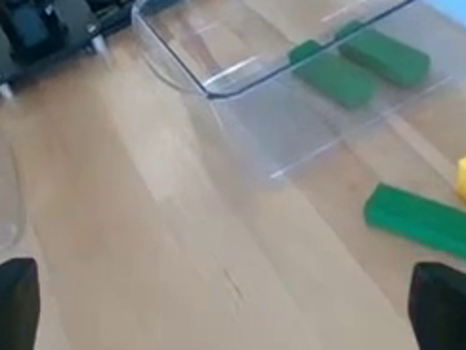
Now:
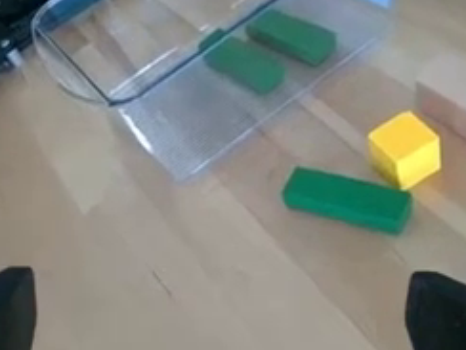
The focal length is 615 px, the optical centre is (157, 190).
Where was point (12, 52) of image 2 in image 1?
[97, 38]
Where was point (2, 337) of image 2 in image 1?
on the gripper
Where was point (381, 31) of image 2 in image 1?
out of view
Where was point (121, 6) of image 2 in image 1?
[207, 7]
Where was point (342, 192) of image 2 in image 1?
[426, 215]
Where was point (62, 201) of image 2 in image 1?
[135, 189]
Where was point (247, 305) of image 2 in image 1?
[317, 313]
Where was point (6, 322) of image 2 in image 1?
on the gripper
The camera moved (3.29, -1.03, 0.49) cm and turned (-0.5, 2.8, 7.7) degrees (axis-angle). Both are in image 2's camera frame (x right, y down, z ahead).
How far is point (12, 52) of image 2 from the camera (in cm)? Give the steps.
In image 1: (97, 38)
Lens distortion: small
With the camera's turn undone = (97, 38) rotated by (0.5, -2.8, -7.7) degrees = (46, 43)
Disparity in x = 46 - 12 = 34 px
Pixels from centre = 46 - 157 = -111 px
Depth = (focal length * move right - pixels from centre * move ahead) / disparity = (615 * 3.29 - (-111) * 0.49) / 34 = (2023.35 - (-54.39)) / 34 = 2077.74 / 34 = 61.1 cm
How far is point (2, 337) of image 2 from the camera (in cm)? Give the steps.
In image 1: it moves with the camera, so can't triangulate
Estimated depth: about 9.2 cm
